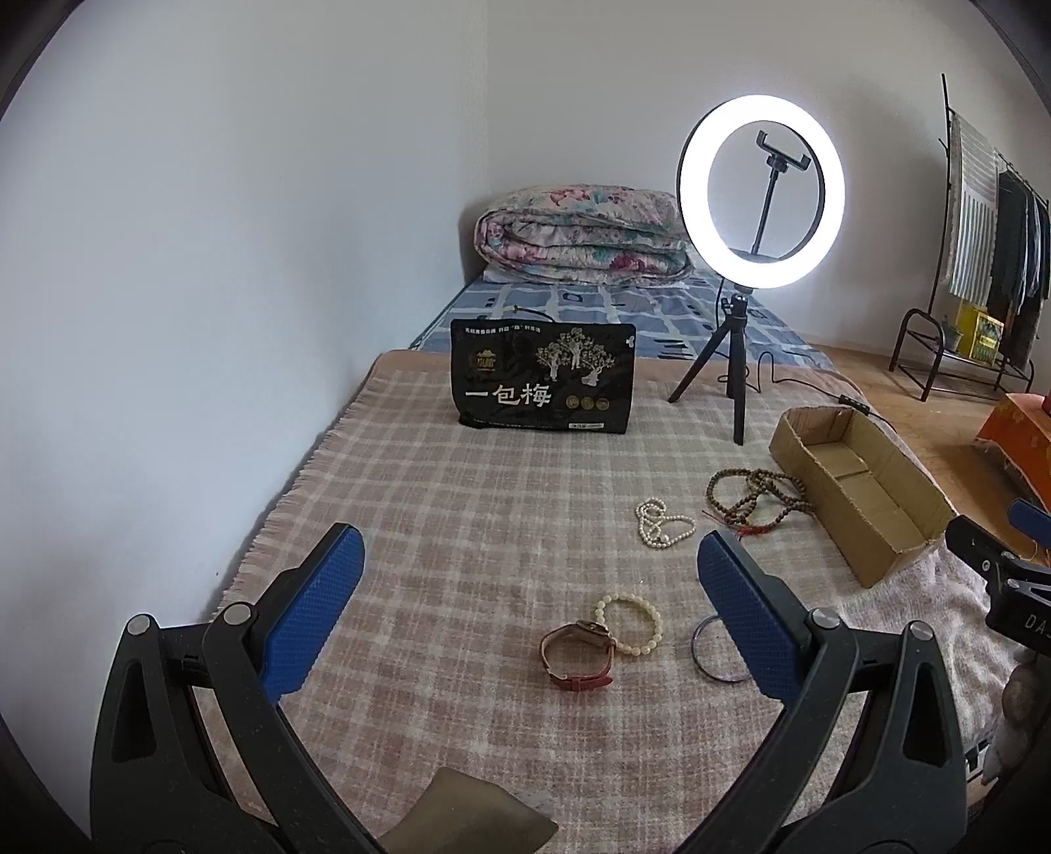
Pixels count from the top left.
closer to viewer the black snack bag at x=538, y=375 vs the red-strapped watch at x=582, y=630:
red-strapped watch
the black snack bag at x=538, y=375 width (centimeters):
14
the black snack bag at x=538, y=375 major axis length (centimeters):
23
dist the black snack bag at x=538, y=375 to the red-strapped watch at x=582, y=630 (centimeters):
32
